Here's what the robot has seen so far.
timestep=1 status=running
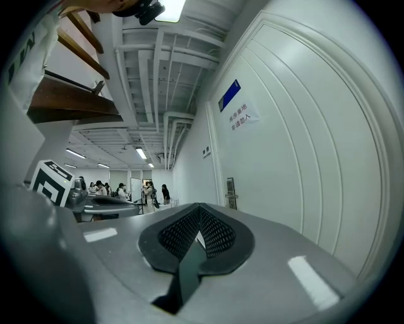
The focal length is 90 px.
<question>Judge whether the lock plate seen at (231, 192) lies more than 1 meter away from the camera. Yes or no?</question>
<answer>no</answer>
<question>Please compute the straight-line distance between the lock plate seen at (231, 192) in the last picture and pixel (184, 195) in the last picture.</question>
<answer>1.81 meters</answer>
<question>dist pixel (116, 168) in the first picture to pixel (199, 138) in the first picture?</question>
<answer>4.15 meters</answer>
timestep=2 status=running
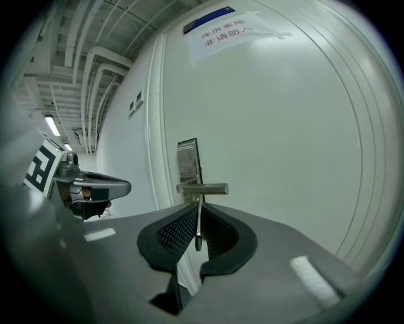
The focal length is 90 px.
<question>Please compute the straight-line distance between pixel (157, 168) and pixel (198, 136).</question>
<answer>0.21 meters</answer>
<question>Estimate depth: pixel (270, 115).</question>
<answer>0.17 meters</answer>
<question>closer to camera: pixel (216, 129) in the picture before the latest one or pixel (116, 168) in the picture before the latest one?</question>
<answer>pixel (216, 129) in the picture before the latest one</answer>
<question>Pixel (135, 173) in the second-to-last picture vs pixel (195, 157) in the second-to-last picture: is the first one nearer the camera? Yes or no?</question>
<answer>no</answer>
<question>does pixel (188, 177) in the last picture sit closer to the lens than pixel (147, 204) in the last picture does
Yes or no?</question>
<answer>yes</answer>
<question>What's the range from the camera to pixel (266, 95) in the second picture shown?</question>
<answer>0.16 meters</answer>
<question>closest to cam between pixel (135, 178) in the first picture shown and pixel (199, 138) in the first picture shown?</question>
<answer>pixel (199, 138) in the first picture shown</answer>
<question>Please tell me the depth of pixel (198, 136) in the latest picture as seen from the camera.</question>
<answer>0.26 meters</answer>
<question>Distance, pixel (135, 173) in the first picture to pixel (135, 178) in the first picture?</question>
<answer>0.94 meters</answer>
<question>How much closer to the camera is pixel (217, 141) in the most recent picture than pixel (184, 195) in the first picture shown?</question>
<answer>2.01 meters</answer>
